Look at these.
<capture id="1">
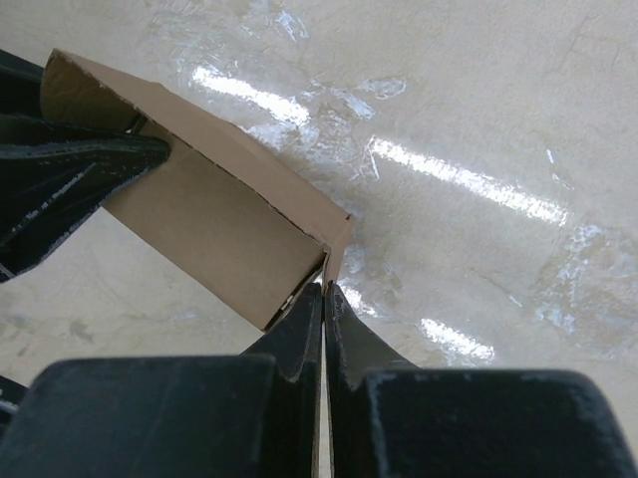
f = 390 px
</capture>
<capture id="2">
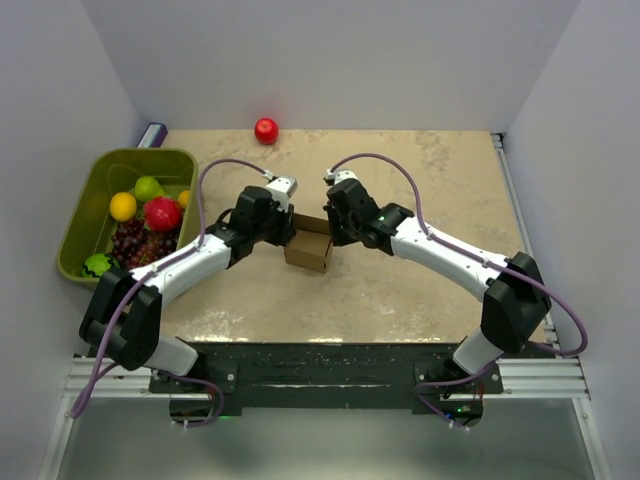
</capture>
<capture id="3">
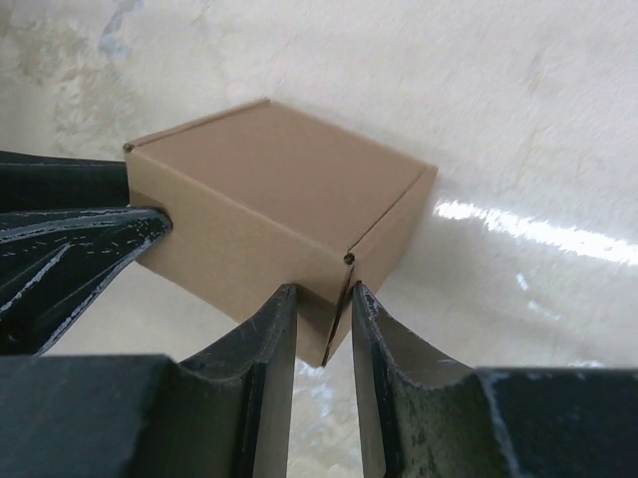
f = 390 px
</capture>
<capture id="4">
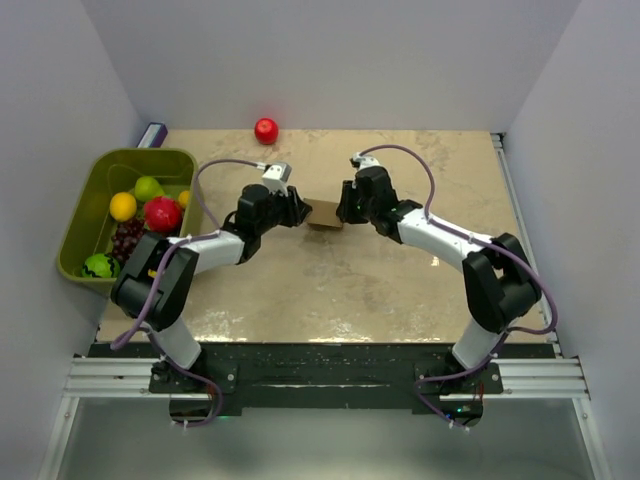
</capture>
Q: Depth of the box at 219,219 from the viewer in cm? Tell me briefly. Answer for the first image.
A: Maybe 18.4 cm.
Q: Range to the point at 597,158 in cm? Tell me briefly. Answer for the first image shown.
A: About 25.0 cm.
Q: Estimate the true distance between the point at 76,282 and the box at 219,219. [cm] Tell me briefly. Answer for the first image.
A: Looks like 20.2 cm.
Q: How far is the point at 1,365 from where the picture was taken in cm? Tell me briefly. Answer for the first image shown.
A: It's about 33.3 cm away.
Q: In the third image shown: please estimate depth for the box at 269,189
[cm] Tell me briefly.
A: It's roughly 15.9 cm from the lens.
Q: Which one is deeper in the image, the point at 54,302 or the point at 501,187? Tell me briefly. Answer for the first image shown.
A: The point at 54,302.
